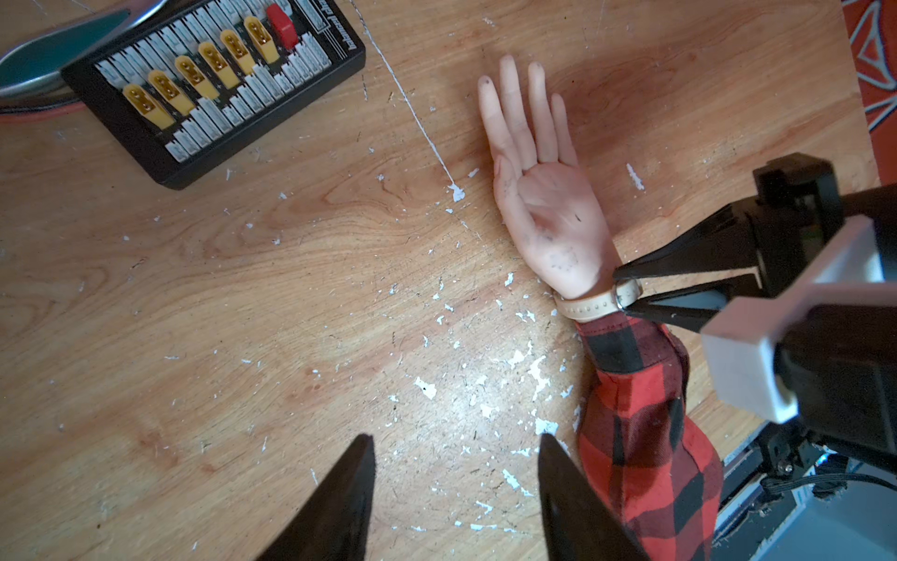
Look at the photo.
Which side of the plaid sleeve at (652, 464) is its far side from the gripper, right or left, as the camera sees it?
Right
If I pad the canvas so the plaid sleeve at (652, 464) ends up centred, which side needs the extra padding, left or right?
Right
